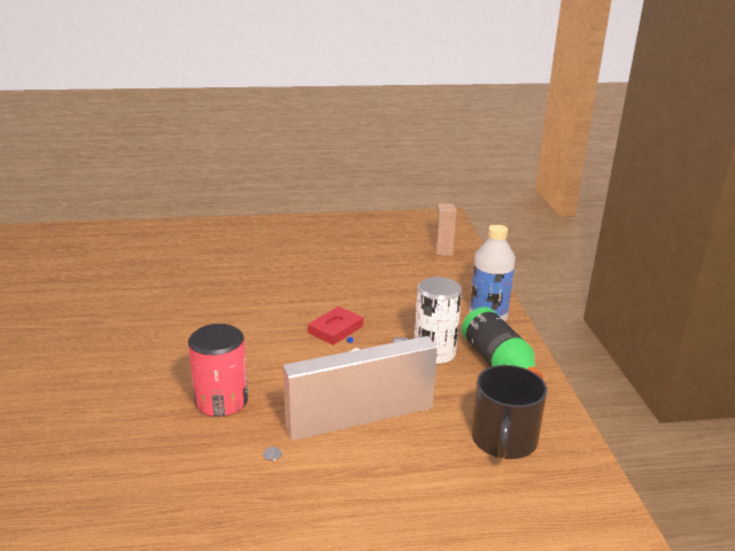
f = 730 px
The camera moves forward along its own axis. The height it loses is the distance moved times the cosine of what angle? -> about 62°
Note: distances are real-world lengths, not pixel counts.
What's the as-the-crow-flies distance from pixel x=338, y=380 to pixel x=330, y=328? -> about 23.4 centimeters
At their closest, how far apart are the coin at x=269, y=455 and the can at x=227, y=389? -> about 8.5 centimeters
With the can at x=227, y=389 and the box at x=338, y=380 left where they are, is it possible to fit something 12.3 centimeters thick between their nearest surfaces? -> no
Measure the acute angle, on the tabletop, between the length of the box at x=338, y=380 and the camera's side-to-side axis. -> about 21°
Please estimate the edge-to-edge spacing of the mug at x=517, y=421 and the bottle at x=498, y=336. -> about 4.1 centimeters
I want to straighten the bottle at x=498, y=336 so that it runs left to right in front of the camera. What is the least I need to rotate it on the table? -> about 68°
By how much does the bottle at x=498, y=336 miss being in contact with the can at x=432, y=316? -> about 1.6 centimeters
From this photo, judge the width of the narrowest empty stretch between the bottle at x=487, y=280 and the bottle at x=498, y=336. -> about 3.8 centimeters
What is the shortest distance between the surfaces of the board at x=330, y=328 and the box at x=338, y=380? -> about 16.6 centimeters
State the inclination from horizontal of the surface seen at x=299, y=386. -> about 90°
